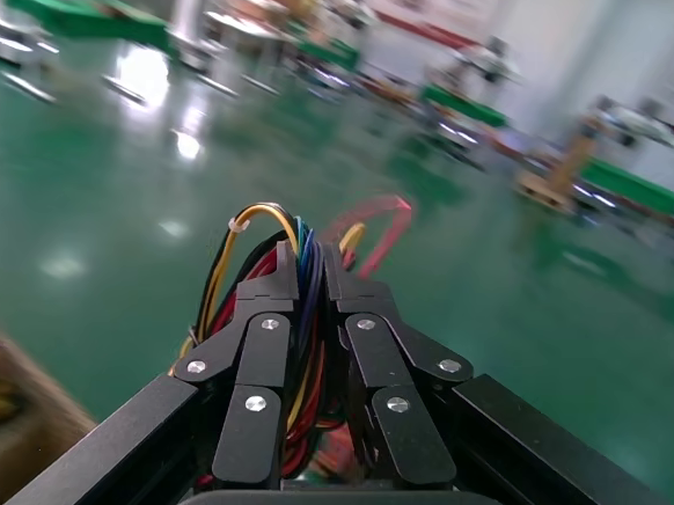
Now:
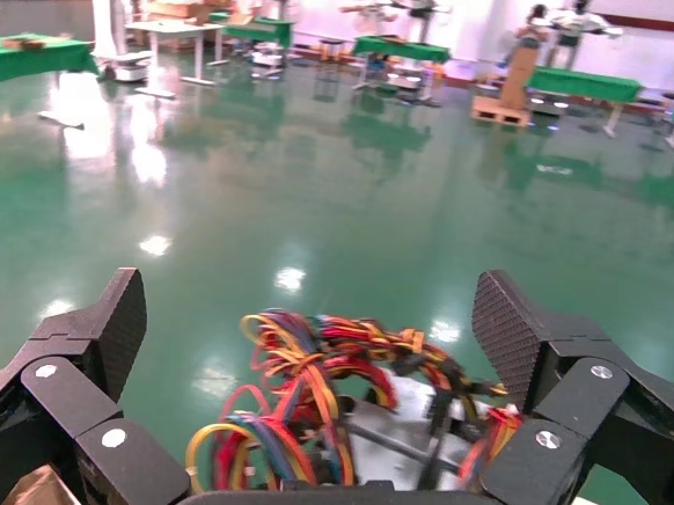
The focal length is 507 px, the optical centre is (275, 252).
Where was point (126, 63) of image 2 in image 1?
[198, 50]
